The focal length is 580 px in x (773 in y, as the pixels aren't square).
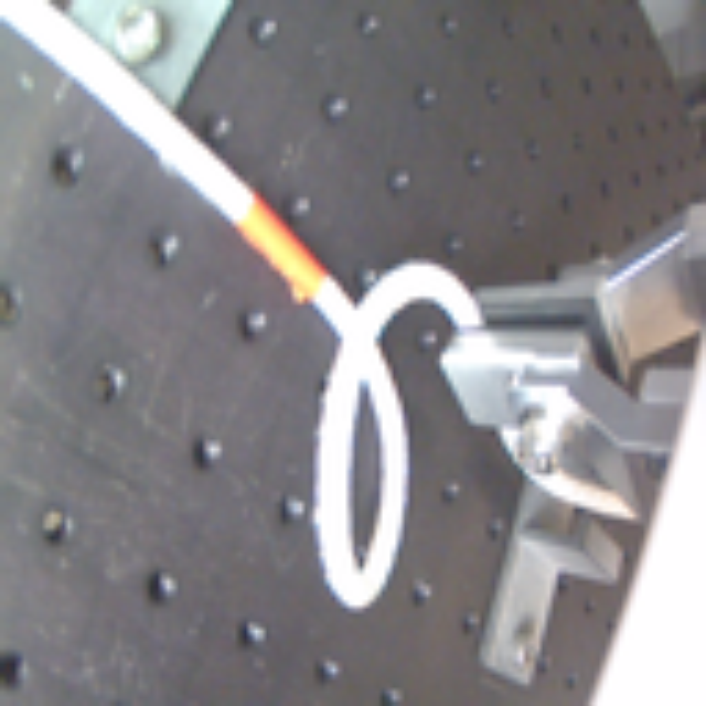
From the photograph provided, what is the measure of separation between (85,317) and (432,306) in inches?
4.06

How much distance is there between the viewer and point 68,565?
0.112 m

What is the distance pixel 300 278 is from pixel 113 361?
4.8 cm

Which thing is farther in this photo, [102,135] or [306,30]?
[306,30]

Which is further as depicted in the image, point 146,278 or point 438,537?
point 438,537

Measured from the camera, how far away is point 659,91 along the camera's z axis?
0.294 m

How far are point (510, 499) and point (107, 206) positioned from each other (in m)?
0.150

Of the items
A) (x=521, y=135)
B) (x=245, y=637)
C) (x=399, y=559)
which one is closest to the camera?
(x=245, y=637)

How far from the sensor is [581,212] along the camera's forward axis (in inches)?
9.14

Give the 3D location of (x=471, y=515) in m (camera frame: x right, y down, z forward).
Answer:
(0.041, 0.041, 0.187)

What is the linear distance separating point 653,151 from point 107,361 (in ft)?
0.949

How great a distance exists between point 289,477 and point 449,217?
0.081 metres

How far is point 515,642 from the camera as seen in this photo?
194 mm

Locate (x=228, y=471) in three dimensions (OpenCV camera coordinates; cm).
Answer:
(-2.9, 2.2, 13.6)

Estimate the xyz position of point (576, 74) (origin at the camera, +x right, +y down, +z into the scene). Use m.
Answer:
(0.102, -0.093, 0.234)

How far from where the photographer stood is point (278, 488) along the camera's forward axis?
5.66 inches

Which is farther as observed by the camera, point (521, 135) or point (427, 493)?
point (521, 135)

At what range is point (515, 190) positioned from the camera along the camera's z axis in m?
0.203

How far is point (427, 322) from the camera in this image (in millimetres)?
176

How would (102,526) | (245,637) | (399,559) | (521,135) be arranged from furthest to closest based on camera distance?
(521,135) > (399,559) > (245,637) > (102,526)

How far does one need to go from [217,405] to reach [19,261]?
0.052 metres

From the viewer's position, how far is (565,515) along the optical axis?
0.190 meters

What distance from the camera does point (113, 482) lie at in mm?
119
